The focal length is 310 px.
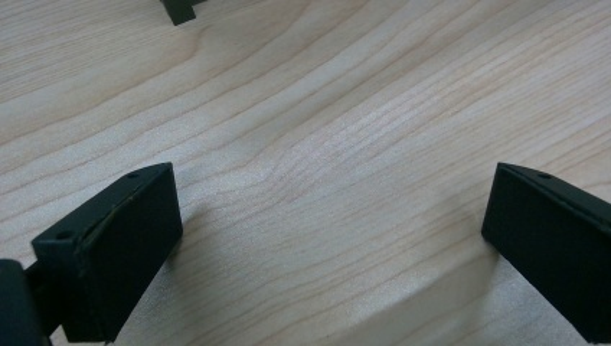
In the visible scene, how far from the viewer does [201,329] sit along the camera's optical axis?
0.115 metres

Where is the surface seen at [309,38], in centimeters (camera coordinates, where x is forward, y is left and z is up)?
(17.7, -0.2, 7.6)

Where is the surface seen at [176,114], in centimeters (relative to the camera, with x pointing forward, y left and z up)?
(15.4, 6.4, 2.9)

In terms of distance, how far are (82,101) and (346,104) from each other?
134 millimetres

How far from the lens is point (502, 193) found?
88 mm

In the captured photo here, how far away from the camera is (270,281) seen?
0.400ft

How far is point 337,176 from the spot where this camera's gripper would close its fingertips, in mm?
29

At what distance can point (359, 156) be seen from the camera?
0.475ft

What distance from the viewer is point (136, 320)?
10.4 cm

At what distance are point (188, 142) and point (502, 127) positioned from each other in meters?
0.152

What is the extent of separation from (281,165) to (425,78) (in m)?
0.090

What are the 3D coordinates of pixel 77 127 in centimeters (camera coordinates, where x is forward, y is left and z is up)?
(15.1, 11.1, 2.2)

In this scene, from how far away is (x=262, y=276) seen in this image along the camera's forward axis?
0.123 metres

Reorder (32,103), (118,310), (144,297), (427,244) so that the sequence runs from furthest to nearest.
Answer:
1. (32,103)
2. (427,244)
3. (144,297)
4. (118,310)

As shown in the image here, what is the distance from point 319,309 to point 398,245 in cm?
4.1

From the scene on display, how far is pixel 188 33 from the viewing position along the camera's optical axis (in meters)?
0.178

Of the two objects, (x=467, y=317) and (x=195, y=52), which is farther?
(x=195, y=52)

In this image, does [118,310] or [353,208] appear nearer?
[118,310]

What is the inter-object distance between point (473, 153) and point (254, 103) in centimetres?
10.8

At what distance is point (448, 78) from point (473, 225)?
79 mm

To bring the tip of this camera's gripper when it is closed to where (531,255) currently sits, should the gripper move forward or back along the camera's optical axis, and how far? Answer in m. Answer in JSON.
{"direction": "back", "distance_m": 0.031}

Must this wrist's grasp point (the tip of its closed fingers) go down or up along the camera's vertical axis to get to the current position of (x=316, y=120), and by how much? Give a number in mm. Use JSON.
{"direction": "up", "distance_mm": 28}

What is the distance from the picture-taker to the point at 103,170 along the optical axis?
14.1 centimetres

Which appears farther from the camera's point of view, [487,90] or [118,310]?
[487,90]

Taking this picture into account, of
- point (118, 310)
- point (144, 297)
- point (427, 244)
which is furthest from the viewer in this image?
point (427, 244)

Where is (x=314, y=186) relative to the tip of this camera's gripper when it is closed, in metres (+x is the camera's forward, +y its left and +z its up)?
(0.027, 0.006, -0.004)

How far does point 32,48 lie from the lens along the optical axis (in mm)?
173
